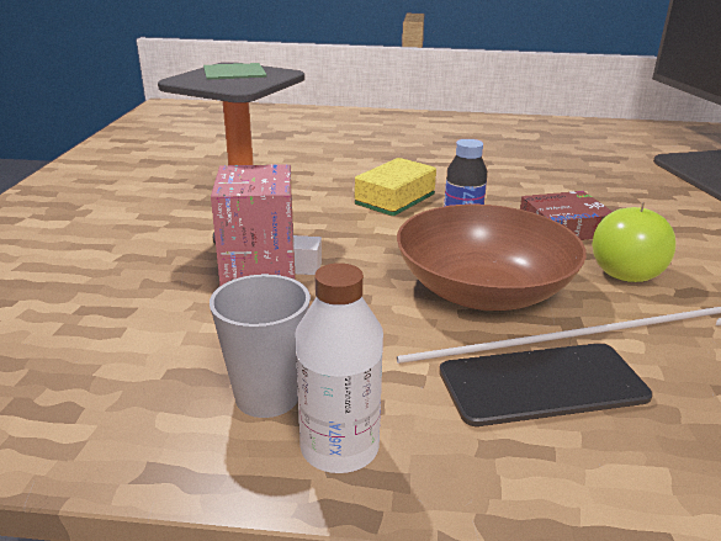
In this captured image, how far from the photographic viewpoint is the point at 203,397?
51.3 centimetres

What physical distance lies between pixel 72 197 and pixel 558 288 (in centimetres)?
63.3

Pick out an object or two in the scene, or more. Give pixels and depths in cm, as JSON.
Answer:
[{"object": "cup", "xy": [260, 345], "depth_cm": 45.0}, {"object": "box", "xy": [253, 221], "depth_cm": 57.1}, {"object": "sponge", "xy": [395, 186], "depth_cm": 80.6}, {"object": "bottle", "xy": [339, 374], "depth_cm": 40.4}]

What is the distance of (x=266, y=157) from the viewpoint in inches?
39.85

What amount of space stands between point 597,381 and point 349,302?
24.5 centimetres

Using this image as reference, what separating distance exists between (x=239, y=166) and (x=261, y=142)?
1.552 feet

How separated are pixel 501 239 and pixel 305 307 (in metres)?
0.325

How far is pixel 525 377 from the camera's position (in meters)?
0.526

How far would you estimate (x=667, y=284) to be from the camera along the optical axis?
67.9 centimetres

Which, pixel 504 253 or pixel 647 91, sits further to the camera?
pixel 647 91

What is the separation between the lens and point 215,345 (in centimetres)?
57.4

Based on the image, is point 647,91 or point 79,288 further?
point 647,91

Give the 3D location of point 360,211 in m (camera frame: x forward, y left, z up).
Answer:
(0.835, 0.000, 0.076)

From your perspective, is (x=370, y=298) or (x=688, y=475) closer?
(x=688, y=475)

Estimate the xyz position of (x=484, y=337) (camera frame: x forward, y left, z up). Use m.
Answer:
(0.590, -0.113, -0.061)

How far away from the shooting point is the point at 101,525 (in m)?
0.415

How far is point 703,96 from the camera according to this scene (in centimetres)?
100.3

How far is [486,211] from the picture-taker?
720 mm
